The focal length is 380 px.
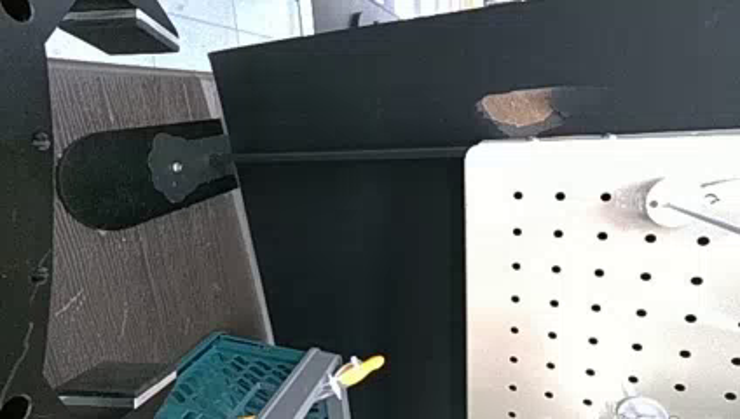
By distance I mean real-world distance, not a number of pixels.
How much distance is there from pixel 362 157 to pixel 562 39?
17.6 centimetres

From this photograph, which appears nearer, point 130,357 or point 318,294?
point 130,357

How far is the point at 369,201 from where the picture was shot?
14.77 inches

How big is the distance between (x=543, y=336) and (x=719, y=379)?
0.376 feet

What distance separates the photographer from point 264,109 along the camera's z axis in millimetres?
384

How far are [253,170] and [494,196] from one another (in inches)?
10.38

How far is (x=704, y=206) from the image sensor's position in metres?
0.240

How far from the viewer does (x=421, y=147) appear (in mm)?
334

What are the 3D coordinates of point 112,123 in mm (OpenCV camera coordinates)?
(-214, -71, 310)

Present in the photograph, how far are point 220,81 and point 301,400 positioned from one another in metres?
0.320

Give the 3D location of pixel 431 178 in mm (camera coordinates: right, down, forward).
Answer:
(55, -26, 342)

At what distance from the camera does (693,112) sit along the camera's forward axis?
9.93 inches

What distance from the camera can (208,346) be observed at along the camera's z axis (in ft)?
1.277

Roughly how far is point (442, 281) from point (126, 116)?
0.322 meters

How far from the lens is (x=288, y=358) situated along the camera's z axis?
372 millimetres

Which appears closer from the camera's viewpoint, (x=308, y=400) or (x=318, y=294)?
(x=308, y=400)

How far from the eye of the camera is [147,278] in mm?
340

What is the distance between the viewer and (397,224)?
371 millimetres

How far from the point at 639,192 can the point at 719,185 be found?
42 millimetres

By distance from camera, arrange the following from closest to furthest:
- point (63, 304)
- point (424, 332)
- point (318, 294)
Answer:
point (63, 304)
point (424, 332)
point (318, 294)

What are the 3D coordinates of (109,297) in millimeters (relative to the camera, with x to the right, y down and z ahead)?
(-215, 74, 307)

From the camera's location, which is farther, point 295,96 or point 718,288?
point 295,96

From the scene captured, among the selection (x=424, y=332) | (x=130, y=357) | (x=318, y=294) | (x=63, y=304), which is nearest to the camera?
(x=63, y=304)
